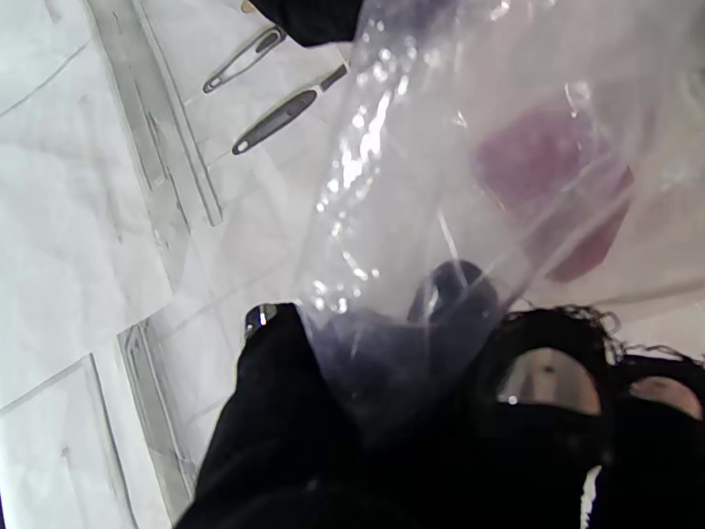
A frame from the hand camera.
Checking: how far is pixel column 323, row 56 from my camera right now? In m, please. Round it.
It's 0.64 meters away.
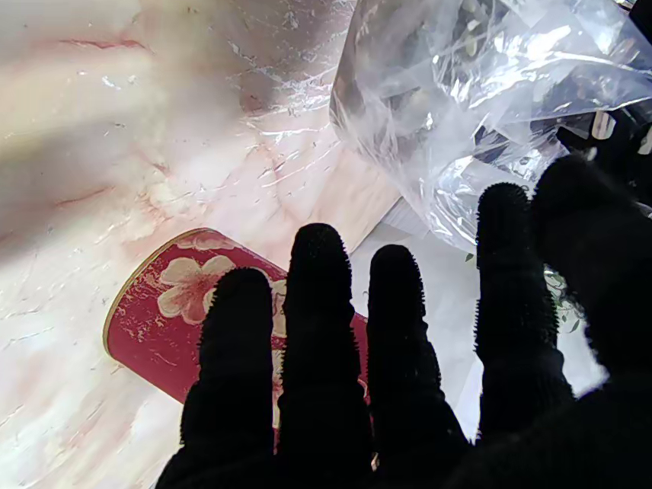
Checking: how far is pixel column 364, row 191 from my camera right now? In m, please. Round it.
It's 0.65 meters away.
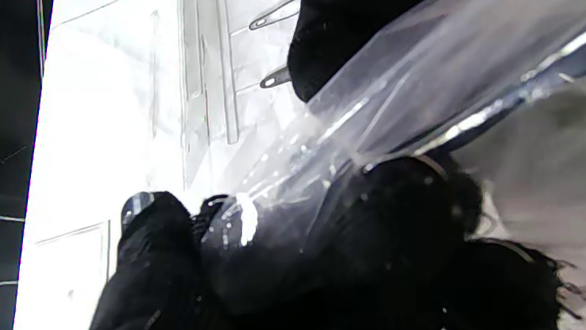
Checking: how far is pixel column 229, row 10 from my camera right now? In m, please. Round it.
It's 0.74 meters away.
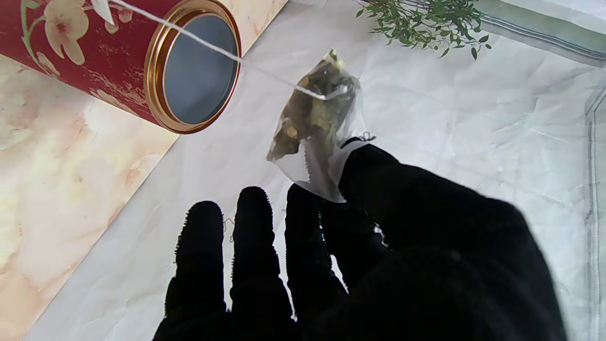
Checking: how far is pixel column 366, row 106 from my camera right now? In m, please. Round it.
It's 0.50 meters away.
